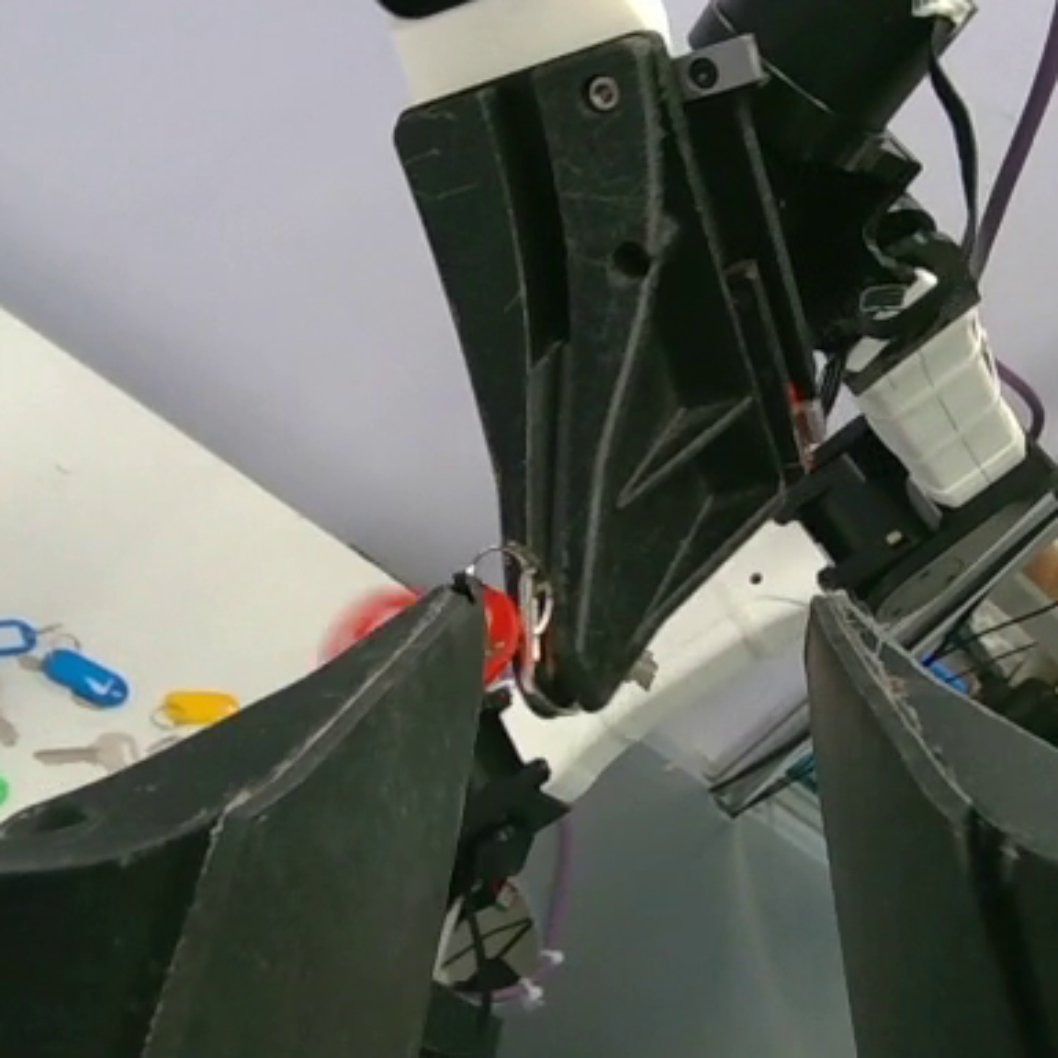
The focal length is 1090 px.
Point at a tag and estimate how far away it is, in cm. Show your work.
Location: (70, 668)
Edge pixels: (48, 658), (126, 701)
Size in the image = sqrt((126 - 48)**2 + (701 - 658)**2) = 89 px
True size ~ 4.8 cm
Distance = focal length * true size / size in the image = 1090 * 4.8 / 89 = 58.8 cm
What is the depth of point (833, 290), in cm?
33.1
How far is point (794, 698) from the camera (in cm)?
92.1
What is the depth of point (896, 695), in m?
0.103
